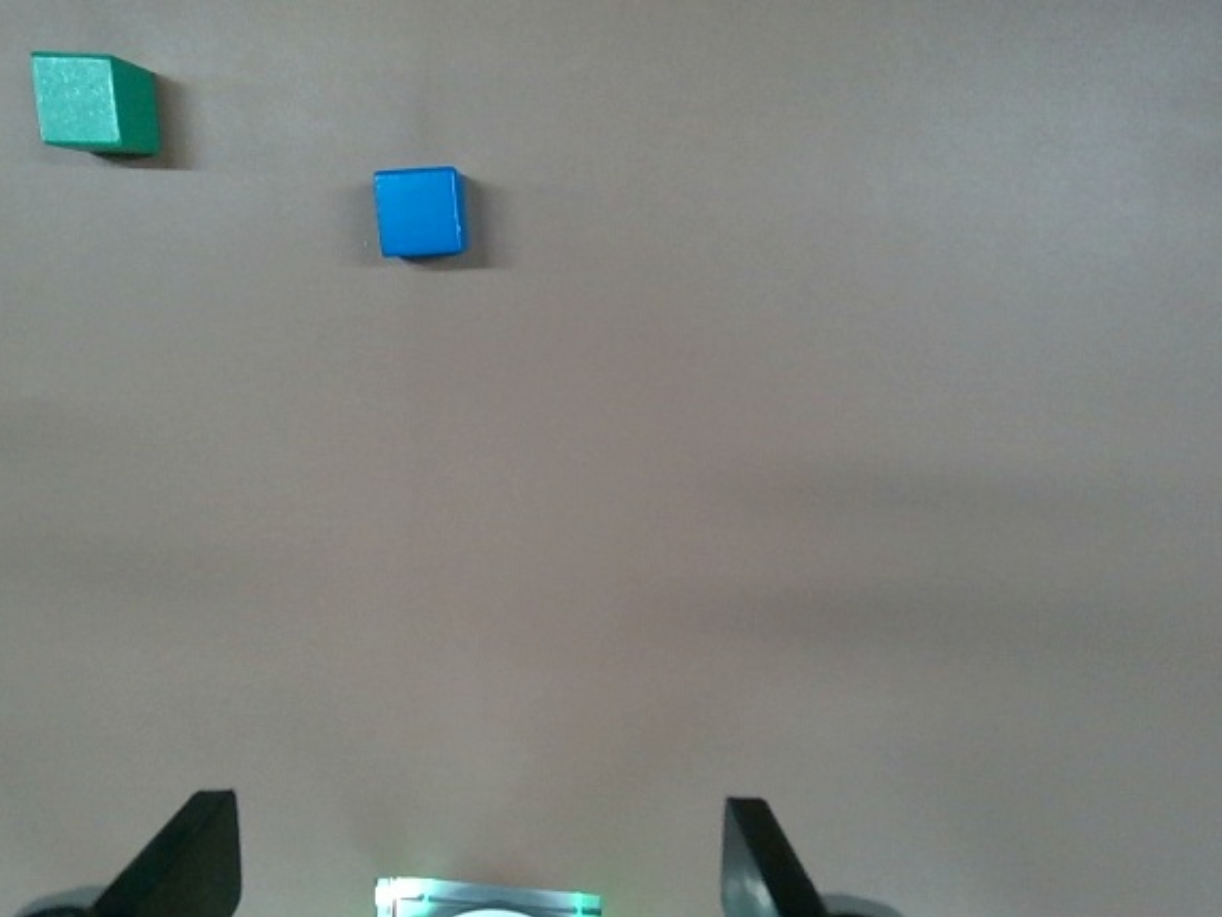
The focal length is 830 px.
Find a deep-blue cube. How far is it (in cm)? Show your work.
Pixel: (423, 222)
Edges: (417, 169), (424, 257)
Size in the image = √((424 - 417)² + (257 - 169)²) = 88 px
Actual size ≈ 5.0 cm
Depth = focal length × actual size / size in the image = 830 × 5.0 / 88 = 47.2 cm
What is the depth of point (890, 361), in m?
0.567
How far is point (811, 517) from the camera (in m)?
0.603
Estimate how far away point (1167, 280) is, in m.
0.545
